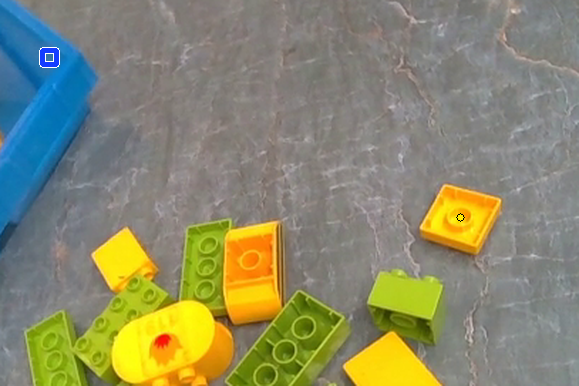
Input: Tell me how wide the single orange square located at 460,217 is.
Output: Somewhere near 3.4 centimeters.
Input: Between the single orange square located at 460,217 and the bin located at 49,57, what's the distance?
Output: My estimate is 34.4 centimeters.
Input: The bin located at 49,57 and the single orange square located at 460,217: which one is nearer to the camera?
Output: The single orange square, I think.
